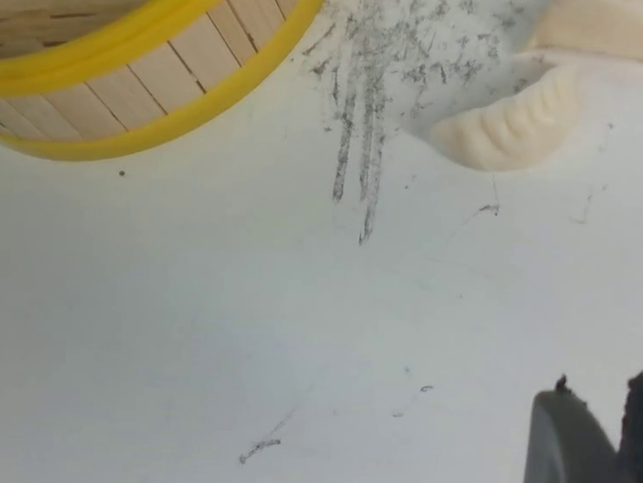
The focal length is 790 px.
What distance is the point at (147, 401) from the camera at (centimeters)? ~30.4cm
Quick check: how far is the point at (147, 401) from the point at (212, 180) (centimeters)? ~9.7cm
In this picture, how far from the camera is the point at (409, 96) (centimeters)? ~32.6cm
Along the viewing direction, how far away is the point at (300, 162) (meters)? ~0.328m
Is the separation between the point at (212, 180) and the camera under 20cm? no
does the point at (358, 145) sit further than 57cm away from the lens no
